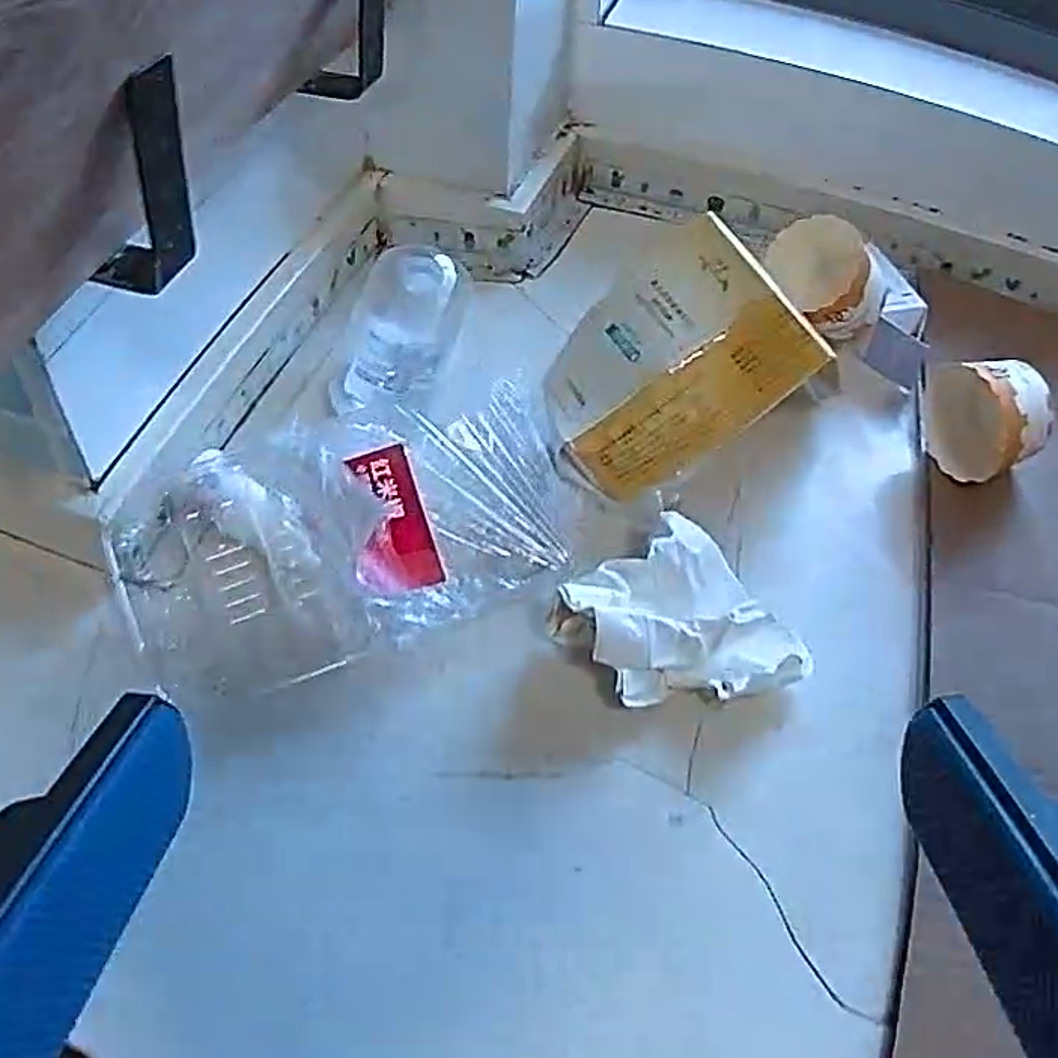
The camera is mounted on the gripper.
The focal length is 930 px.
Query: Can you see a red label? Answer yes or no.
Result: Yes
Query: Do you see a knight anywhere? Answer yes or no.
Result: No
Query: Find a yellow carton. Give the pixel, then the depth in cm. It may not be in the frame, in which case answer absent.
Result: (691,383), 38 cm
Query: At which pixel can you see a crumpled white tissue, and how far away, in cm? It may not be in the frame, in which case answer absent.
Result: (679,623), 34 cm
